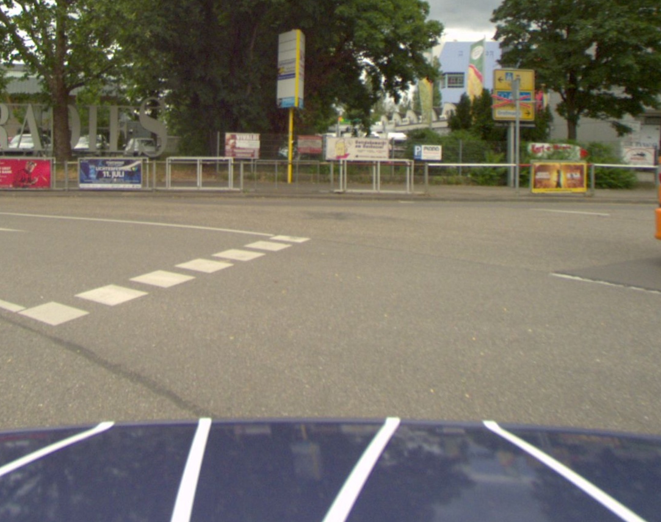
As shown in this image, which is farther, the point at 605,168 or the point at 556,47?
the point at 556,47

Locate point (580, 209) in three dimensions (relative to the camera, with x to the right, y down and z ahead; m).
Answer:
(6.11, -1.46, 15.89)

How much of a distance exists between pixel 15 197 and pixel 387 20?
12857mm

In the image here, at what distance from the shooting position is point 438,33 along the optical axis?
18.8 meters

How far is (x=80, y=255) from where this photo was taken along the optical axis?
7127 millimetres

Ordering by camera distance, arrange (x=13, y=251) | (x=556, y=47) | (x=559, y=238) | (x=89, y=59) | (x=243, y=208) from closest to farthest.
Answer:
(x=13, y=251) < (x=559, y=238) < (x=243, y=208) < (x=89, y=59) < (x=556, y=47)

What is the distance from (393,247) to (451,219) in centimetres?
383

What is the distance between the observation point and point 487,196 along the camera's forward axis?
18.0 m

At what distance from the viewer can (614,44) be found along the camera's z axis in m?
20.3

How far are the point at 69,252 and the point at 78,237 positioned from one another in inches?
48.2

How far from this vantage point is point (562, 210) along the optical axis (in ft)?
50.1

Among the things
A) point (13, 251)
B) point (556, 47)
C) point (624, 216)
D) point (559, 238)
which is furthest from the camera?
point (556, 47)

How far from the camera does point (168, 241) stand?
837 centimetres

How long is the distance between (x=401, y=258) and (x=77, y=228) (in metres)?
5.32

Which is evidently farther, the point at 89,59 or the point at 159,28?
the point at 89,59

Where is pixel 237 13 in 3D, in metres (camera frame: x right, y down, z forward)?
(-2.86, -7.79, 16.44)

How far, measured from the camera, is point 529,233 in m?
10.7

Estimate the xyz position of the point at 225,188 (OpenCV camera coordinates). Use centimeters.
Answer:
(-334, -223, 1732)

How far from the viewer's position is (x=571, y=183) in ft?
57.7

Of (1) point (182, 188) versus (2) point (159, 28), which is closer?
(2) point (159, 28)

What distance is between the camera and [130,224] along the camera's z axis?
986 cm

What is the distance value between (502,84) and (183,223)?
14.1m

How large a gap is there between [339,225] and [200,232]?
9.45ft
